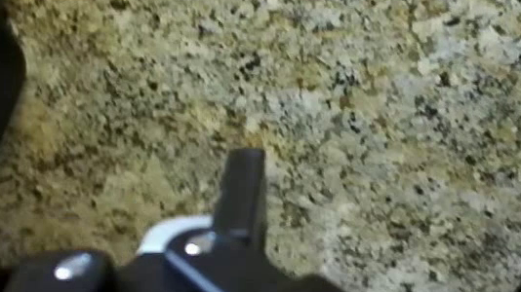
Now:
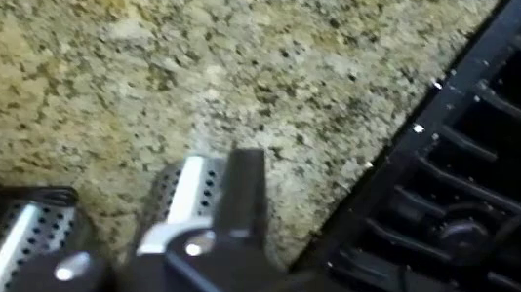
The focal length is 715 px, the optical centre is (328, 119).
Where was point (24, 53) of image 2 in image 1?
[165, 191]
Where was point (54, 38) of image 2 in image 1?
[193, 178]
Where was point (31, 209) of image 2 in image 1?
out of view
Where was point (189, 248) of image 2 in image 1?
on the gripper
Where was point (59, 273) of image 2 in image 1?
on the gripper
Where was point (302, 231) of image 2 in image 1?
out of view
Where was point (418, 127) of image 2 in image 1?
out of view
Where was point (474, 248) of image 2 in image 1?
out of view
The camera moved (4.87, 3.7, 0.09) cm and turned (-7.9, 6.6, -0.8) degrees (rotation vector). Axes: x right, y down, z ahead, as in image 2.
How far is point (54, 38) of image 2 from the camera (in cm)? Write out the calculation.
Match in image 1: (193, 178)
Lens distortion: small
With the camera's turn undone = (193, 178) rotated by (7.9, -6.6, 0.8) degrees = (105, 77)
Shift in x = 105 - 54 = 51 px
Pixels from centre = 105 - 328 = -223 px
Depth = (focal length * move right - pixels from centre * move ahead) / shift = (715 * 4.87 - (-223) * 0.09) / 51 = (3482.05 - (-20.07)) / 51 = 3502.12 / 51 = 68.7 cm
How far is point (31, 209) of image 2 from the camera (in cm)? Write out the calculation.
Match in image 1: out of view, so can't triangulate
Depth ~ 76.1 cm
